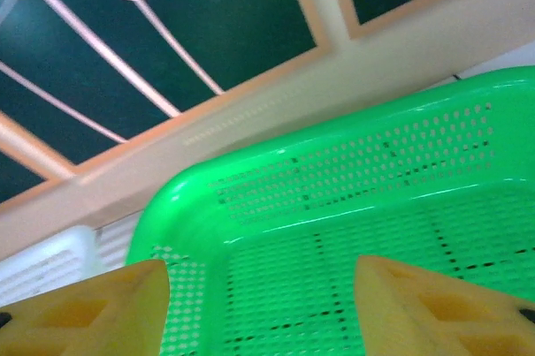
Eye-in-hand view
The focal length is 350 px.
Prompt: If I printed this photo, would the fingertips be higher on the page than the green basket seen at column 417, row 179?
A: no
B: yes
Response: A: no

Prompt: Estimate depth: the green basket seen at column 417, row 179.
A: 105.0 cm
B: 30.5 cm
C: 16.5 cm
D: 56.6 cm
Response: B: 30.5 cm

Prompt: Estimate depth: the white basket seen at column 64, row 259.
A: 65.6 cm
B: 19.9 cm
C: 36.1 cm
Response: C: 36.1 cm

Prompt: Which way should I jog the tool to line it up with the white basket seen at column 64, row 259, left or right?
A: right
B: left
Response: B: left

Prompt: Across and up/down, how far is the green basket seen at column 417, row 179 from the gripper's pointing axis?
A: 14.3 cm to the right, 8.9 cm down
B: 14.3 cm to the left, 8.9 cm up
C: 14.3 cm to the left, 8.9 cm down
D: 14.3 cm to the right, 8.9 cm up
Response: A: 14.3 cm to the right, 8.9 cm down

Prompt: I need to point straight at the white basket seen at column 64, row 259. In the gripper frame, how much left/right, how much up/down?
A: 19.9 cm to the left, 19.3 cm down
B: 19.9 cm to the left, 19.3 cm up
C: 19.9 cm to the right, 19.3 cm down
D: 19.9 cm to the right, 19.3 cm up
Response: A: 19.9 cm to the left, 19.3 cm down

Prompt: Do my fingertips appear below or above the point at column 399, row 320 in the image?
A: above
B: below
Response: A: above

